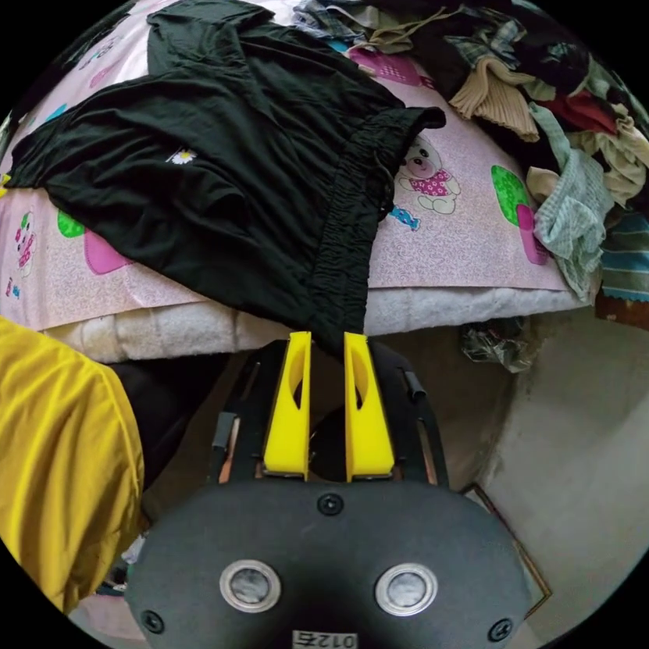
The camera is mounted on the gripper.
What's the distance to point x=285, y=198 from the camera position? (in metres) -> ~0.176m
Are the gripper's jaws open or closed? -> Open
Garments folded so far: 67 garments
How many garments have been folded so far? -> 67 garments have been folded so far.
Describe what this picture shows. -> A gripper with yellow fingers is at the edge of a bed where a black garment with an elastic waist lies on a pink cartoon-print sheet, with a pile of assorted clothes to the right.
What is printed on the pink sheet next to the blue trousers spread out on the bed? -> The trousers are black, not blue; cartoon bears are printed there.
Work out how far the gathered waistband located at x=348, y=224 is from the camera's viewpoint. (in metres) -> ~0.184m
